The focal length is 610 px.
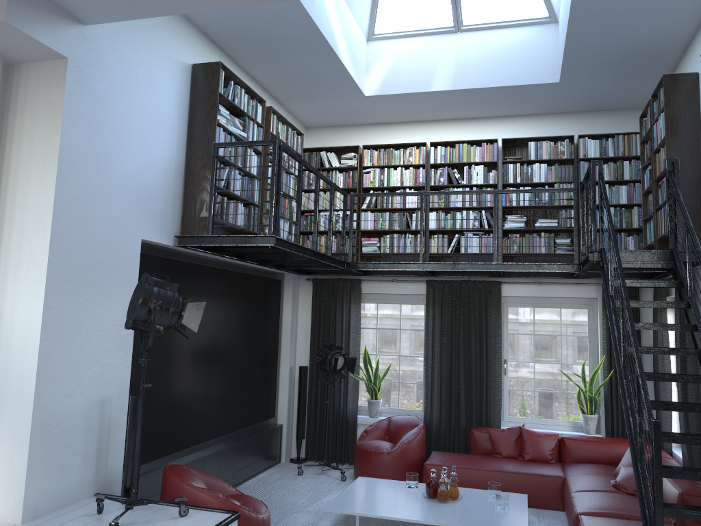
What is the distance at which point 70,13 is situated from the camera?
4.12m

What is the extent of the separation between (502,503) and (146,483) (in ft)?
9.97

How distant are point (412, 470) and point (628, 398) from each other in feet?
11.0

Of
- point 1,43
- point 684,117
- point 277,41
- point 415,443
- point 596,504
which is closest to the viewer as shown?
point 1,43

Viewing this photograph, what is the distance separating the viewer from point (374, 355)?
26.4 feet

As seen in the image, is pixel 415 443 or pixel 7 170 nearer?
pixel 7 170

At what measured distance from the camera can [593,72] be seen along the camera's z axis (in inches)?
254

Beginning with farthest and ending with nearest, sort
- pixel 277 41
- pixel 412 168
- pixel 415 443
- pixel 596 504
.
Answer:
pixel 412 168, pixel 415 443, pixel 277 41, pixel 596 504

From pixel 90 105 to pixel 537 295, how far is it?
547 cm

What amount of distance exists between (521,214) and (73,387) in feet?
18.1

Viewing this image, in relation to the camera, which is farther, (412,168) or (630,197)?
(412,168)

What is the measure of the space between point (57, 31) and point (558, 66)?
5098 millimetres

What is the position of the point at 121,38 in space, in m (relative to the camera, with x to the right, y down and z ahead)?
(-1.76, -1.54, 4.66)

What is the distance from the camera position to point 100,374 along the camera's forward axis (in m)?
4.41

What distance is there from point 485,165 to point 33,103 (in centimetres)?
531

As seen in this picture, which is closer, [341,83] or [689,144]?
[689,144]

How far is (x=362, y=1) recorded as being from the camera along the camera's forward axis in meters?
6.79

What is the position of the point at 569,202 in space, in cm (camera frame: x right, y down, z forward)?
(262, -43, 727)

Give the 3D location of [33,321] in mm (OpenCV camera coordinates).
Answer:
(-2031, 532, 3892)

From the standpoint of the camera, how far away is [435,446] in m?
7.45

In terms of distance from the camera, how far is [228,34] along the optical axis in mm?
5864

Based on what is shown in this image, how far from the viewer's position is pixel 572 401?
7336mm

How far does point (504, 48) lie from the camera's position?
22.8ft
